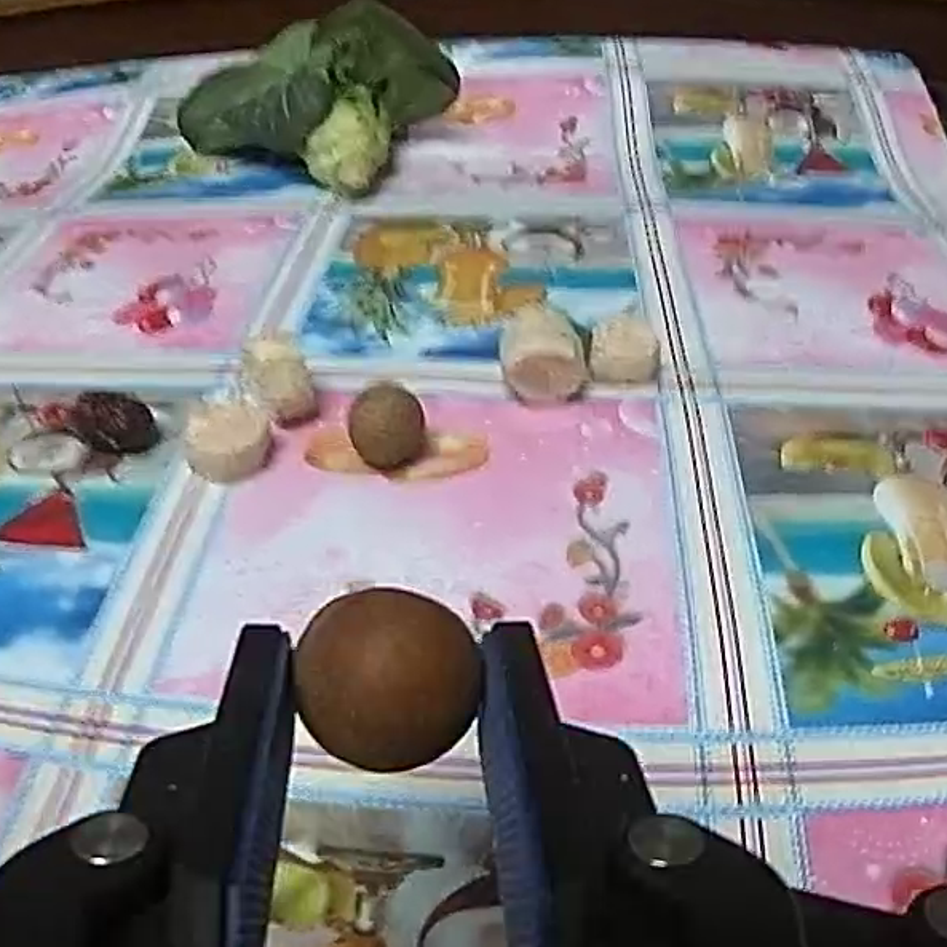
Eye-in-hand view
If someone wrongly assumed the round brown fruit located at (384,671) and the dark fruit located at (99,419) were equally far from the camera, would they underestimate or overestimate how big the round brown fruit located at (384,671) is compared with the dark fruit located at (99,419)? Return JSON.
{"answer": "overestimate"}

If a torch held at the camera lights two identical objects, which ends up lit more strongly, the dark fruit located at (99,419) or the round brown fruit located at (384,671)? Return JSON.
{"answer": "the round brown fruit"}

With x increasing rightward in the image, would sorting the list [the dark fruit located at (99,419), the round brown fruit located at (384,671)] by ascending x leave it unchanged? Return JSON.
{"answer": "yes"}

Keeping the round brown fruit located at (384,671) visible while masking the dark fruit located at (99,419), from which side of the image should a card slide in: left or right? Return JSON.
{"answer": "left"}

